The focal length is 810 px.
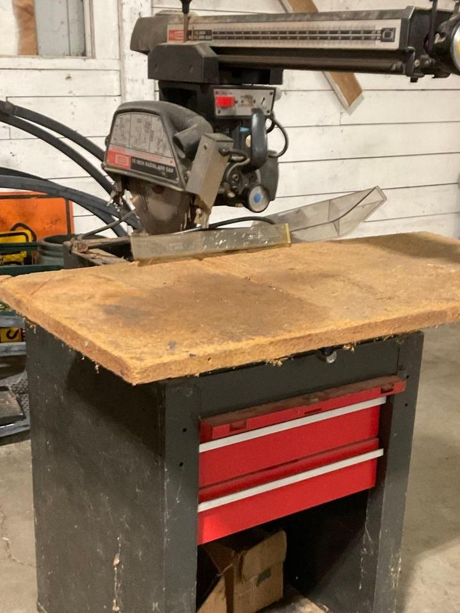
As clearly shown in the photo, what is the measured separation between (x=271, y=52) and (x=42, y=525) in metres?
1.02

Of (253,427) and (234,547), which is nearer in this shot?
(253,427)

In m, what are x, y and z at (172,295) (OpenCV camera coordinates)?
(-0.09, -0.02, 1.30)

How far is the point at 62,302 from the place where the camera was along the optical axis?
1.25 metres

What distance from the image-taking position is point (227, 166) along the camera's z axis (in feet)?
4.99

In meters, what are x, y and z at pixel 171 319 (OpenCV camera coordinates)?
(-0.08, 0.02, 1.18)

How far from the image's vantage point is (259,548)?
1653mm

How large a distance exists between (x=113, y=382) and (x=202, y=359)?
31 centimetres

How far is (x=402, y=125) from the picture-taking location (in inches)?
159

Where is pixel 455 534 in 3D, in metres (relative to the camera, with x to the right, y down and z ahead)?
(0.60, 0.61, 2.09)

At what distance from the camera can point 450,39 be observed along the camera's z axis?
1.18m

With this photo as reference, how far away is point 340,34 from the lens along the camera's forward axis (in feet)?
4.35

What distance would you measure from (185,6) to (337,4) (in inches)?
85.7

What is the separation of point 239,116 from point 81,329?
2.08ft

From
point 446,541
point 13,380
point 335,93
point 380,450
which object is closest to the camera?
point 380,450

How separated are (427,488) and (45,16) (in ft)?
7.46

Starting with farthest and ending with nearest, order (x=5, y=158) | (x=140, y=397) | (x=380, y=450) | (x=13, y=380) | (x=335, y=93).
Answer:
(x=335, y=93)
(x=5, y=158)
(x=13, y=380)
(x=380, y=450)
(x=140, y=397)

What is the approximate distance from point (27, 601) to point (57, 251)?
1314 mm

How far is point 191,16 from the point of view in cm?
169

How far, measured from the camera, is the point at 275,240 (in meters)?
1.69

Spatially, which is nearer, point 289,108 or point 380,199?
point 380,199

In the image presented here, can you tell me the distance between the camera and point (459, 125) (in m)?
4.25
